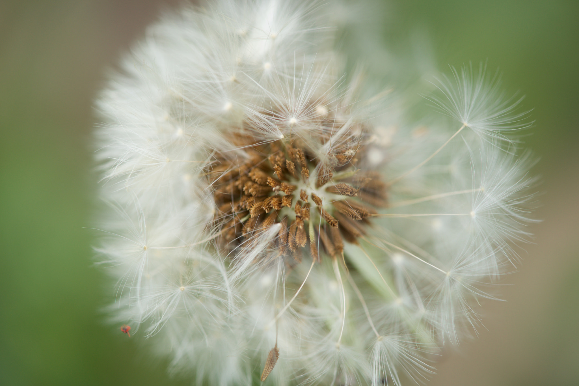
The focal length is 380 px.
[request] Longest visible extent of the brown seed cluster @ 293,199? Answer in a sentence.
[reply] Lengthwise, the brown seed cluster @ 293,199 comes in at around 1.5 centimeters.
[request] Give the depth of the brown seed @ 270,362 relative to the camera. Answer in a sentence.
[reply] From the lens, the brown seed @ 270,362 is about 3.1 centimeters away.
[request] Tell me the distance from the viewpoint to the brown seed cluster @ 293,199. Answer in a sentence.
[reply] The brown seed cluster @ 293,199 lies at roughly 3.3 centimeters from the camera.
